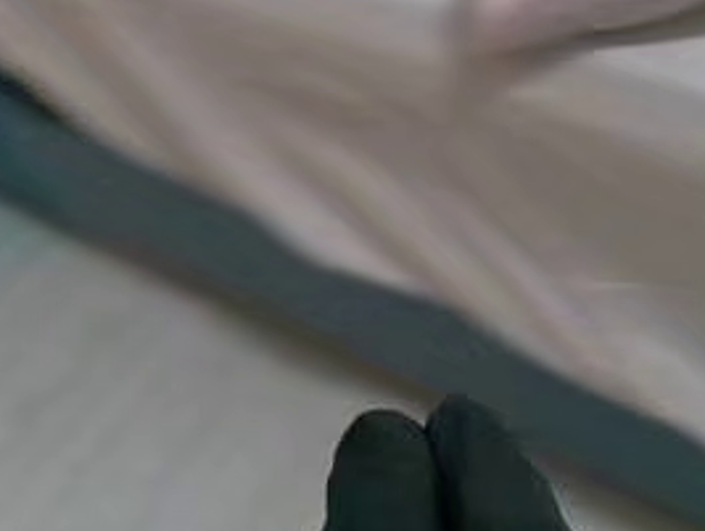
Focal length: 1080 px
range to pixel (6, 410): 94.7 centimetres.
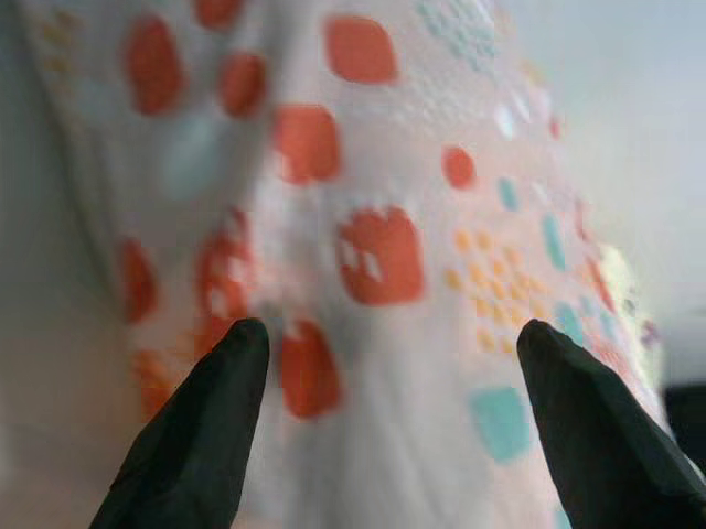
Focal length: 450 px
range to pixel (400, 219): 15.7 centimetres.
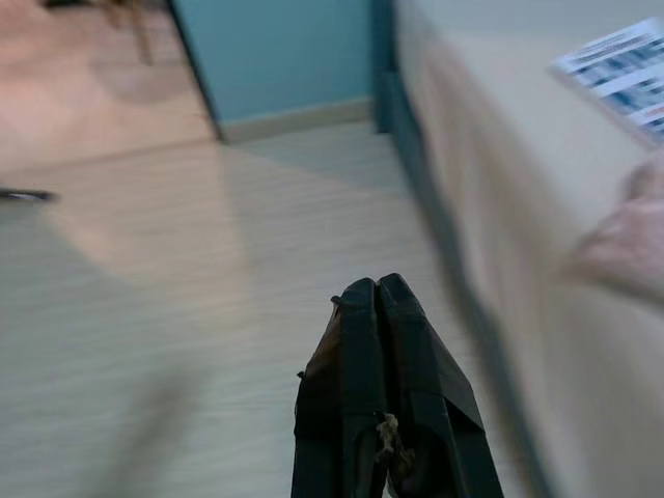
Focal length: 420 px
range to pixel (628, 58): 53.1 centimetres.
